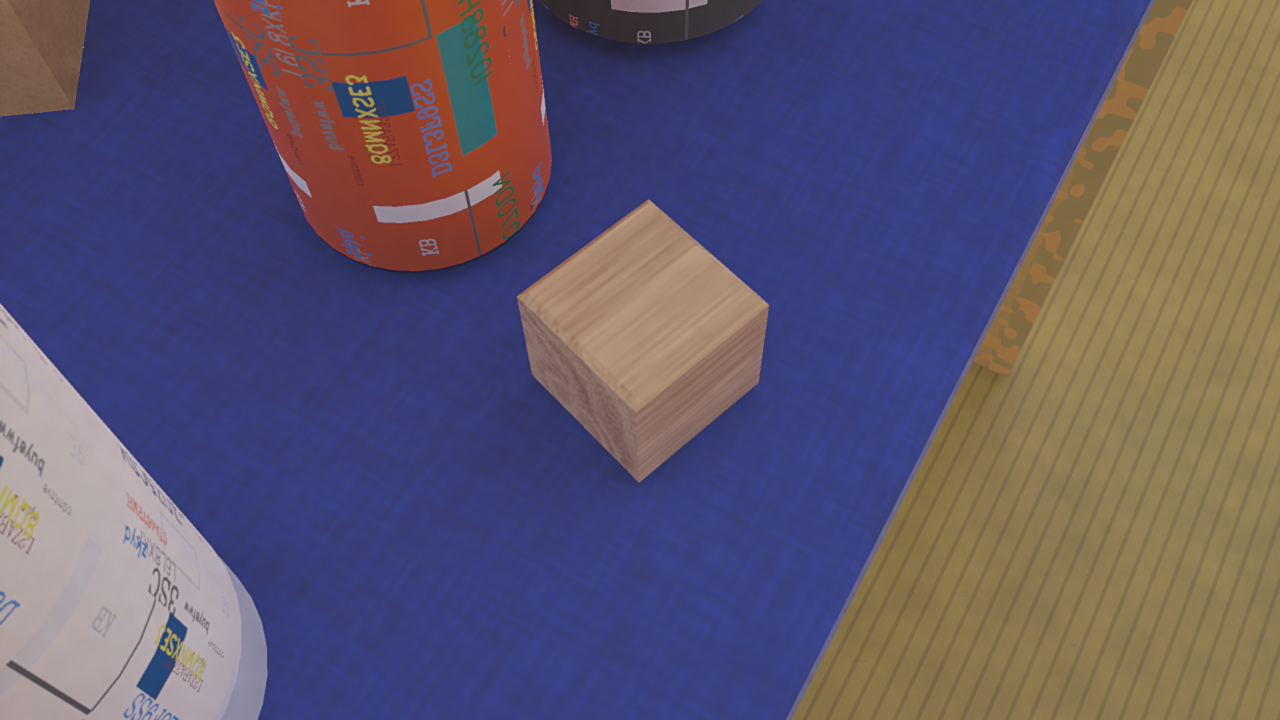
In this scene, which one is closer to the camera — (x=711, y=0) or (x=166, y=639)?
(x=166, y=639)

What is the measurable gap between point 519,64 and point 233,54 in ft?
0.318

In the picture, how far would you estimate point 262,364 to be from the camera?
24.1cm

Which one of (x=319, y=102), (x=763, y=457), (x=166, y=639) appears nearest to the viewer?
(x=166, y=639)

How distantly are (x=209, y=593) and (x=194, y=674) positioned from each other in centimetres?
1.2

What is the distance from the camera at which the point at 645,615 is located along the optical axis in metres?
0.215

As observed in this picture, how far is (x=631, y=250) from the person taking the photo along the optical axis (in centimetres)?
21.6

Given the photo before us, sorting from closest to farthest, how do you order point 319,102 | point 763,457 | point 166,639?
point 166,639, point 319,102, point 763,457

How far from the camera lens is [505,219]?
244 mm

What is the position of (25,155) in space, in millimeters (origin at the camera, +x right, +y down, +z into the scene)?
(-133, -44, 268)

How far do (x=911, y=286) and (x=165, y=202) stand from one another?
0.156m

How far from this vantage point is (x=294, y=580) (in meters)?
0.219

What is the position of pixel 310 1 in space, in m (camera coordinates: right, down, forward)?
(-0.049, -0.053, 0.184)

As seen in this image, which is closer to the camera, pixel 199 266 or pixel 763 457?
pixel 763 457

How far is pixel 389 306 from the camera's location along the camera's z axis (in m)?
0.247

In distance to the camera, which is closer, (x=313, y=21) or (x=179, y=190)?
(x=313, y=21)

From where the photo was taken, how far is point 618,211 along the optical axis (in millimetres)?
258

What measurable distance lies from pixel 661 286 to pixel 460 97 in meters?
0.047

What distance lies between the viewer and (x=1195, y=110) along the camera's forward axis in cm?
133.8

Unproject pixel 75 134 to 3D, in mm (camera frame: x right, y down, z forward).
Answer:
(-123, -49, 271)

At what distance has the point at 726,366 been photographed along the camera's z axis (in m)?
0.217

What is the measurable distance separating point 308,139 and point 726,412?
0.296 feet

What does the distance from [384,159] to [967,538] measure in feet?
3.167
